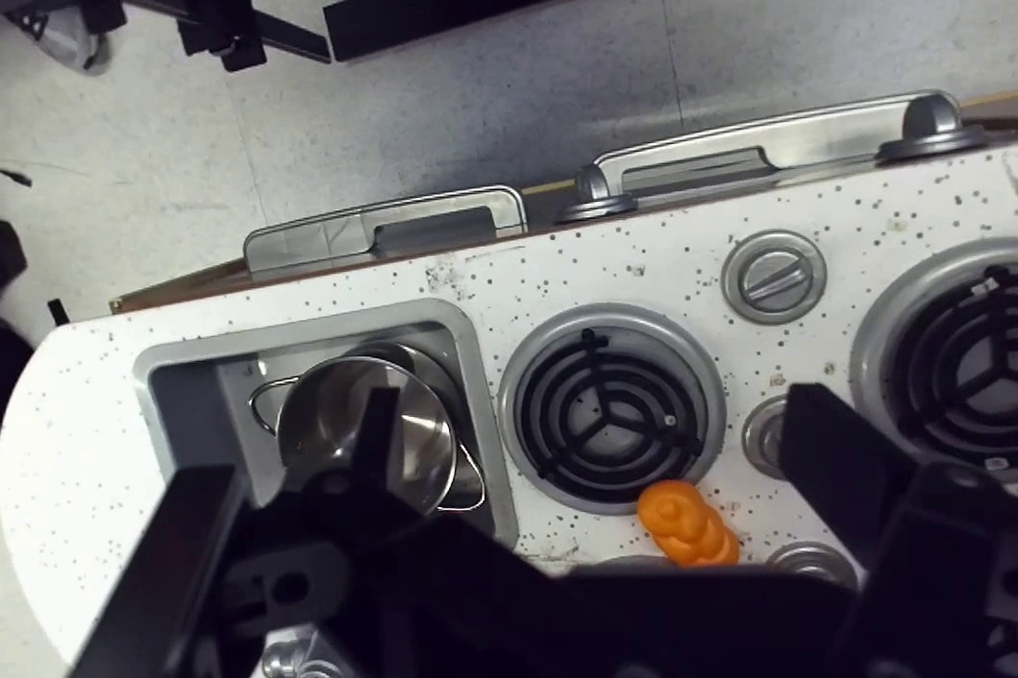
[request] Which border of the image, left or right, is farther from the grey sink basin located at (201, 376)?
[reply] right
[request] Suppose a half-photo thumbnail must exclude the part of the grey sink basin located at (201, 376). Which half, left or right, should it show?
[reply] right
